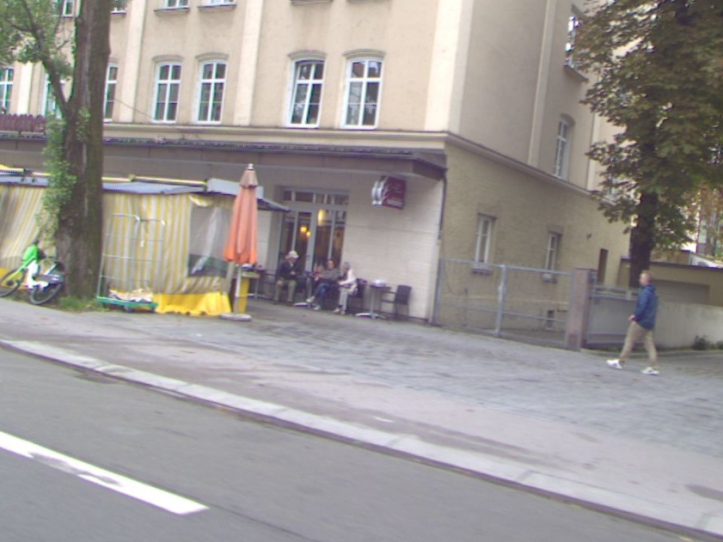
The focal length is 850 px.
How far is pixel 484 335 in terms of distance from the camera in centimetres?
1815

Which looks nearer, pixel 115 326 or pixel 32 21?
pixel 115 326

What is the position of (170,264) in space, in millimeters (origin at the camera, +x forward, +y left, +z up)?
(16006, 3536, 111)

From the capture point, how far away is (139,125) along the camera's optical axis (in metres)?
25.0

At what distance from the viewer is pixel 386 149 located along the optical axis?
66.1 ft

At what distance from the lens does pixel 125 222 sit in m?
15.8

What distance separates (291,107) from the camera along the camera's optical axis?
22.1m

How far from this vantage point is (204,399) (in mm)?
8790

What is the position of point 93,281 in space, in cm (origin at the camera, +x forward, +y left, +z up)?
(1557, 482, -18)

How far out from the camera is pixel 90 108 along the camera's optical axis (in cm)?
1550

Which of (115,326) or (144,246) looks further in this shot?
(144,246)

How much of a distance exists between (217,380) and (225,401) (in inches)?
34.5

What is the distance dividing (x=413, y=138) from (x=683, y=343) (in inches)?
391

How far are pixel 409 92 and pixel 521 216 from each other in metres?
5.17

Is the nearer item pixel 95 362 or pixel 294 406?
pixel 294 406

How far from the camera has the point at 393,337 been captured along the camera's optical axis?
15.9 m

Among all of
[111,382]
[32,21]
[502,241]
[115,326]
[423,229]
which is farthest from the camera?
[502,241]

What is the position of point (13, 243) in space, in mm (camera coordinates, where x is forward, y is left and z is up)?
(17144, 6858, 515)

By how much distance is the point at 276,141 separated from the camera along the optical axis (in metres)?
22.2

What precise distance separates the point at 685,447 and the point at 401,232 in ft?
38.4

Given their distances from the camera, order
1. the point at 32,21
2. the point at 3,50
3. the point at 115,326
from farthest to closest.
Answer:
the point at 3,50, the point at 32,21, the point at 115,326

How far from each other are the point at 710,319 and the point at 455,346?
13.4m

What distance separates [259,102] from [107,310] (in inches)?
371
